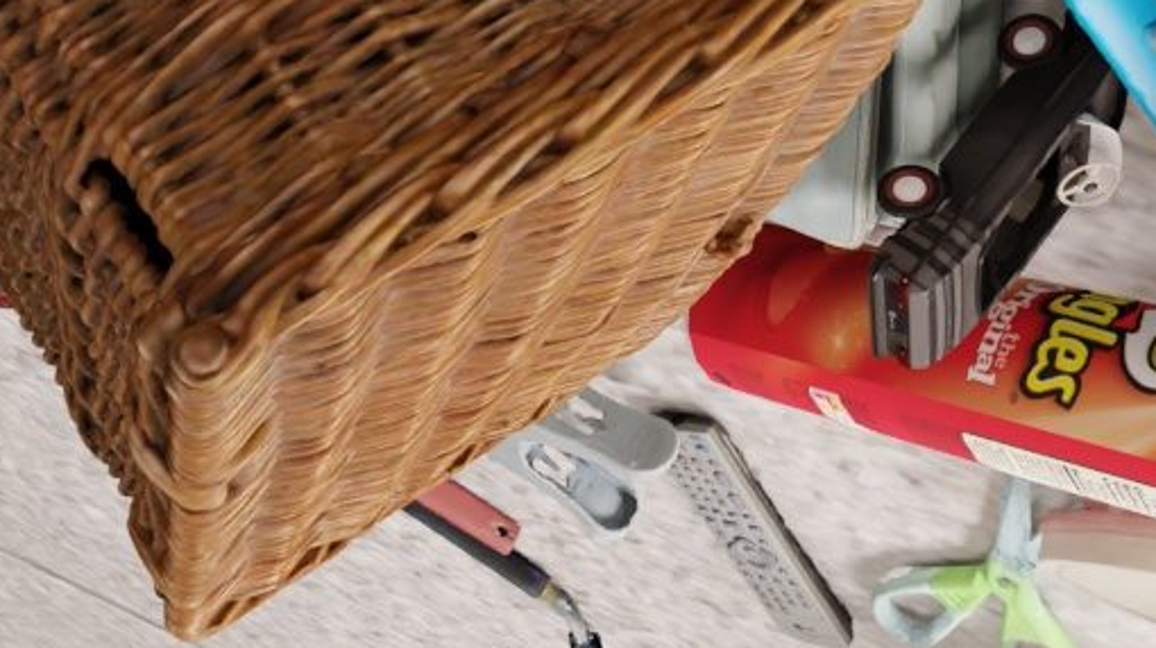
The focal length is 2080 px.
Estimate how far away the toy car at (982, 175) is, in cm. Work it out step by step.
Endpoints: (870, 336), (1121, 85)
Physical size ≈ 8.0 cm
Size in pixels = √((1121 - 870)² + (336 - 85)²) = 355 px
Depth = focal length × physical size / size in pixels = 2080 × 8.0 / 355 = 46.9 cm
